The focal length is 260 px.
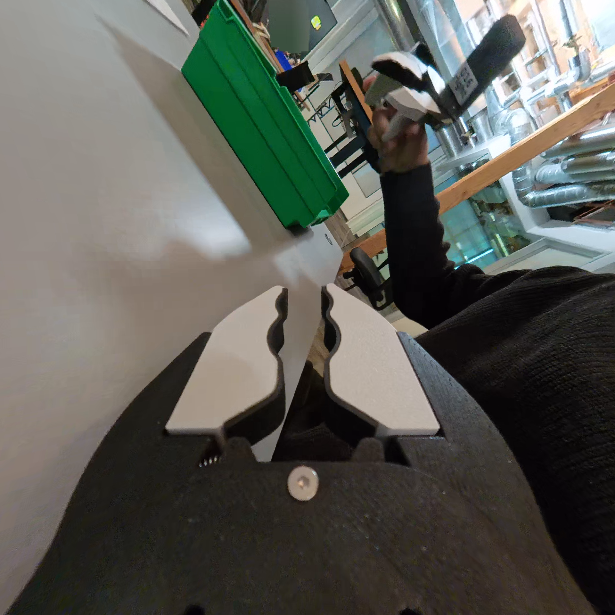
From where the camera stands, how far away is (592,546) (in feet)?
0.489

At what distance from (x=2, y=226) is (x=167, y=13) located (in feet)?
1.937

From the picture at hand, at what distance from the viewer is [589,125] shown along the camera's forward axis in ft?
7.430

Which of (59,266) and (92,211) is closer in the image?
(59,266)

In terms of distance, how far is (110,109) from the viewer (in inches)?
8.17

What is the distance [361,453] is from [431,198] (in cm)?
45.9

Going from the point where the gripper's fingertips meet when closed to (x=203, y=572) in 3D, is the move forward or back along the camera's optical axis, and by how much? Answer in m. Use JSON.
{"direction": "back", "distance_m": 0.104}

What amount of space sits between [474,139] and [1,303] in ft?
20.712

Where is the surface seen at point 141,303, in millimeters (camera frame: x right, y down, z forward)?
(-96, -2, 148)

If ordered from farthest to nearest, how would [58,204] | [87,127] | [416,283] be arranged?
[416,283] → [87,127] → [58,204]

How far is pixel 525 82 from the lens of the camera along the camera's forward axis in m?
3.079

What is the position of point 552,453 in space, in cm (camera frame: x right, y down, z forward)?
(18.5, 11.1, 19.5)

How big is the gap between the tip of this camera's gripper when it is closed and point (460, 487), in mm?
108

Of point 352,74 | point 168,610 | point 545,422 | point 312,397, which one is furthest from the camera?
point 352,74

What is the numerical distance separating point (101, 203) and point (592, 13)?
3.217 metres

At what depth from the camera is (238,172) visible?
1.223 feet

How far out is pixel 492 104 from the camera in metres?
3.624

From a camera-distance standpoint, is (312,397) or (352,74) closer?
(312,397)

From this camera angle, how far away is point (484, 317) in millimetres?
317

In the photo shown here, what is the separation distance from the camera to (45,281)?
115 millimetres

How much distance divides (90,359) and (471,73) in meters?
0.497

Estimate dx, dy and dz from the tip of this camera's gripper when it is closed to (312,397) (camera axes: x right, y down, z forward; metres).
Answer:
(0.008, 0.132, 0.204)

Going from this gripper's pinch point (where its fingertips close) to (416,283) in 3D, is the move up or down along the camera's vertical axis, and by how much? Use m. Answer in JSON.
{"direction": "up", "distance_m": 0.035}

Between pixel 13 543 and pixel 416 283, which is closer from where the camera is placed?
pixel 13 543

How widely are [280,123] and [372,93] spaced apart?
12.7 cm

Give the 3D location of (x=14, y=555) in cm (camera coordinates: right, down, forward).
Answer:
(-8.7, 7.3, 7.6)

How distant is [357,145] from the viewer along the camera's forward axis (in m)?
1.627
